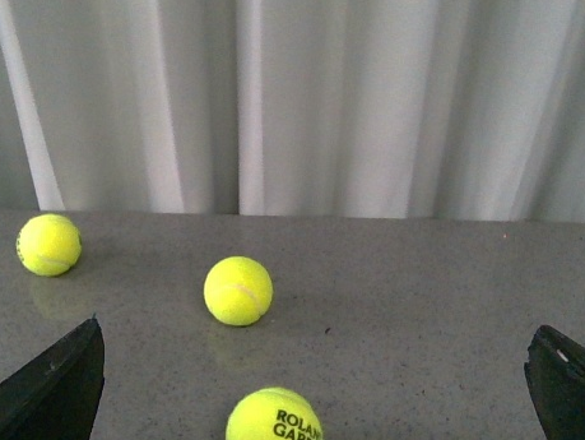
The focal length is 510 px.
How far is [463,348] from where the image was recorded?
1.621ft

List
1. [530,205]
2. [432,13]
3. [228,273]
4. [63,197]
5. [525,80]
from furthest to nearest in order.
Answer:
[530,205], [63,197], [525,80], [432,13], [228,273]

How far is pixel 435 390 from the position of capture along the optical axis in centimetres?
44.6

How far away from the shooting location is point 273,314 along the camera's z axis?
52.6 cm

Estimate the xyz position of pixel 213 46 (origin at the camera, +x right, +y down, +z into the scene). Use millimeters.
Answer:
(-96, -210, 610)

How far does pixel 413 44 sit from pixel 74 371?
0.577 m

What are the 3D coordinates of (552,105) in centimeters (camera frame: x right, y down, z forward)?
(31.8, -14.1, 63.7)

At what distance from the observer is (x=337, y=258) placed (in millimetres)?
624

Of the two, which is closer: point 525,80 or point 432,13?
point 432,13

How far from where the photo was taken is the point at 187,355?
46.8 cm

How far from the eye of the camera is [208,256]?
2.017 ft

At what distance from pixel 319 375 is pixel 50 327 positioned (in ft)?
0.888

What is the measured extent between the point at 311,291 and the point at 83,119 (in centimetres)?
37.1

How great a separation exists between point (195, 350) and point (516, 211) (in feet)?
1.635

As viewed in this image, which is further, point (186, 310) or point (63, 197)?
point (63, 197)

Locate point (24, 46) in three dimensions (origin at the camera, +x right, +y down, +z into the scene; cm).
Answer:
(-30.5, -19.8, 56.1)

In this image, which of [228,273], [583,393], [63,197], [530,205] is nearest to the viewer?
[583,393]

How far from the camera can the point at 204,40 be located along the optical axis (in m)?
0.597

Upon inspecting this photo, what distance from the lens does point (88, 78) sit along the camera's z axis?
24.82 inches

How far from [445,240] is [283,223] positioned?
21.3 cm

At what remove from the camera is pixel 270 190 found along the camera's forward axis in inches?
27.11

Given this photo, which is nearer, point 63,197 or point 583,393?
point 583,393

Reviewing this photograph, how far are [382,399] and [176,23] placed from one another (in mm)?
448
